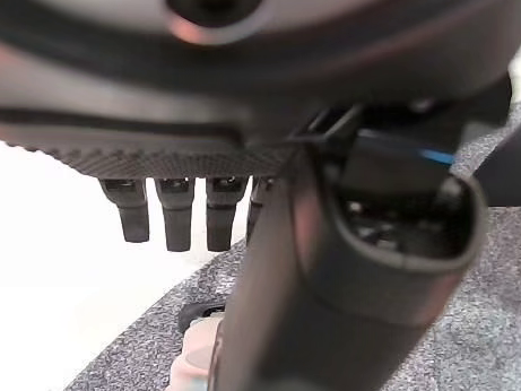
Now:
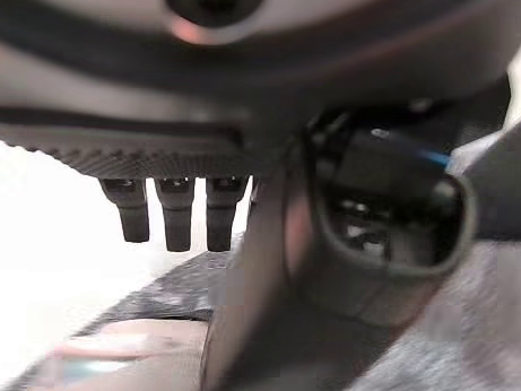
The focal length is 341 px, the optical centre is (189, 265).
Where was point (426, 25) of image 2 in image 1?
on the gripper
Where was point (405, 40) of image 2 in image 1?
on the gripper
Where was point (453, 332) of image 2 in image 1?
[504, 299]
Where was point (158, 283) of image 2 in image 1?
[197, 276]
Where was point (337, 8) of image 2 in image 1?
on the gripper
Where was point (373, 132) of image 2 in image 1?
on the gripper
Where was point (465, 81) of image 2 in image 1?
on the gripper
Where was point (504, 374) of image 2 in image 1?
out of view
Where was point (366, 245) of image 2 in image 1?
on the gripper
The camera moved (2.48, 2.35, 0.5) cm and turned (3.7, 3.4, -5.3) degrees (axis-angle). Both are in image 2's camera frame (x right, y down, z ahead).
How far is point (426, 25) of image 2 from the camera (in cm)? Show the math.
Same point in image 1: it moves with the camera, so can't triangulate
Depth ≈ 4.1 cm
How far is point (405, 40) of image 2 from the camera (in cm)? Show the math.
Same point in image 1: it moves with the camera, so can't triangulate
Depth ≈ 4.3 cm
